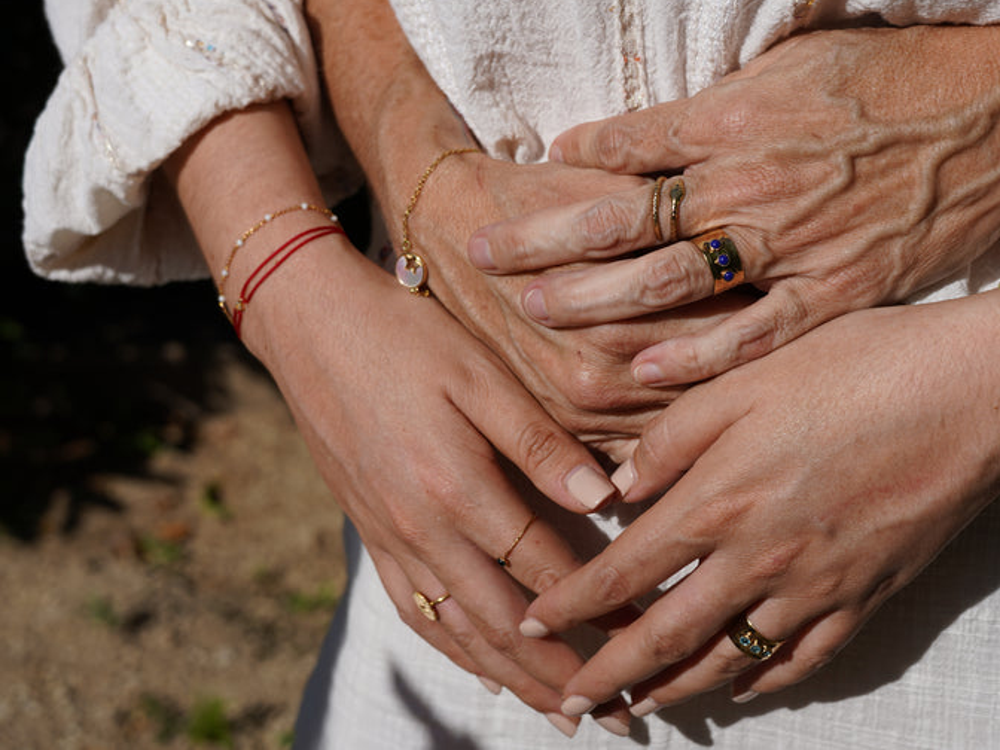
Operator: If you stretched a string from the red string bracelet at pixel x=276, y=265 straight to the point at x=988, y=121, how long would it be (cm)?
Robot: 23 cm
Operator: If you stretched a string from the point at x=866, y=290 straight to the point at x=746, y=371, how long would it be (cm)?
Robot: 4 cm
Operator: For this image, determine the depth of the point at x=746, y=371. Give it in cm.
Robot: 42 cm
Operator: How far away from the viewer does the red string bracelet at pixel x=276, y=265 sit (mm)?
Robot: 469 mm
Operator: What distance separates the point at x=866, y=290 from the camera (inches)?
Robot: 16 in
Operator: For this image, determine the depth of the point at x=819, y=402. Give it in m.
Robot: 0.40 m
